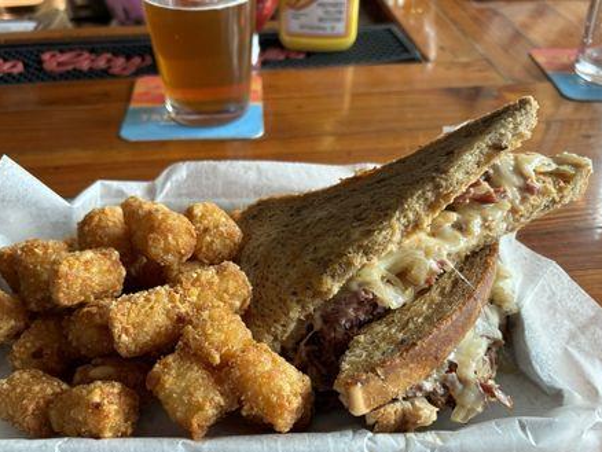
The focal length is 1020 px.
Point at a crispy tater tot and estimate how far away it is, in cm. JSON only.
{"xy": [268, 386], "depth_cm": 33.8}
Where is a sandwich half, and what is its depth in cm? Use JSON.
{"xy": [391, 241], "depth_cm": 36.8}
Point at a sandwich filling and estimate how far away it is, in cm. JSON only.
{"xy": [425, 257], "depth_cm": 38.0}
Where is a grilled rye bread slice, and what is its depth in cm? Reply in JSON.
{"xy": [362, 219], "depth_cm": 38.4}
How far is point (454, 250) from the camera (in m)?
0.385
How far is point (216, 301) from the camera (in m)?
0.365
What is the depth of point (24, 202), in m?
0.439
